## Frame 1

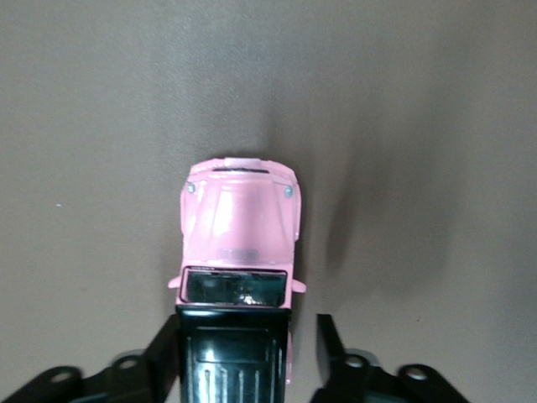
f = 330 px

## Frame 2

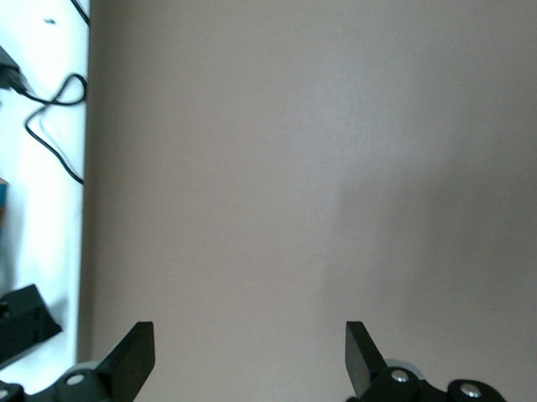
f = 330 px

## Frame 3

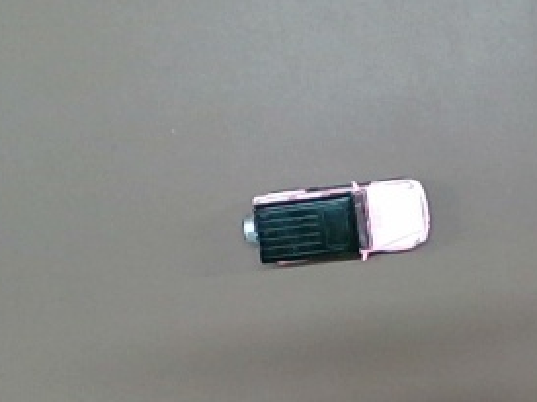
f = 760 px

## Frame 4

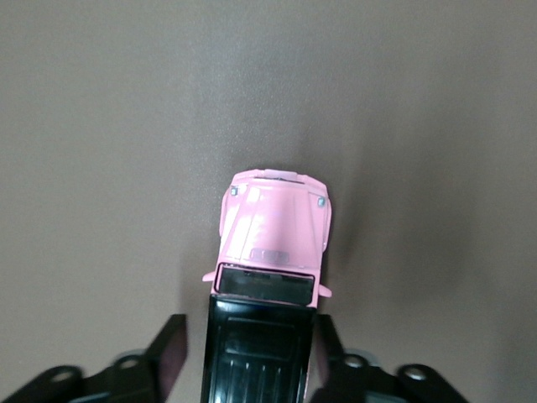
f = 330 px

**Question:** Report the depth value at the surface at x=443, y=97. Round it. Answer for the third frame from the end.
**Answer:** Around 31 centimeters.

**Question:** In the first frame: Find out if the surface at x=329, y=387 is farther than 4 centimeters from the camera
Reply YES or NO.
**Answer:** YES

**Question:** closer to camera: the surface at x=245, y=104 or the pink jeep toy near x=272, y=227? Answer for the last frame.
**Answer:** It's the pink jeep toy near x=272, y=227.

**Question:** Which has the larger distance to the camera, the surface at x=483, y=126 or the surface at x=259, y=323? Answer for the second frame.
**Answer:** The surface at x=259, y=323 sits farther back.

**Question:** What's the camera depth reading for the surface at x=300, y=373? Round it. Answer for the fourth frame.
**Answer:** The camera is 13 centimeters from the surface at x=300, y=373.

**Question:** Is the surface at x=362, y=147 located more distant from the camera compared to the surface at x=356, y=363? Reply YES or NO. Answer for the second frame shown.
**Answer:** YES

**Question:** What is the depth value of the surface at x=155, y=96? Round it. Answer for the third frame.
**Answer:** Approximately 59 centimeters.

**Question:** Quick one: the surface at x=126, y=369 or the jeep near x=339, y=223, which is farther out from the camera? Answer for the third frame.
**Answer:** The surface at x=126, y=369 is further.

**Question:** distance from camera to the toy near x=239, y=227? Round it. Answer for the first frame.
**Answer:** 13 centimeters or so.

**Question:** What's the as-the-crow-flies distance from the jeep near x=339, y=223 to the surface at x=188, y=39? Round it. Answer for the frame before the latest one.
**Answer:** About 18 centimeters, straight-line.

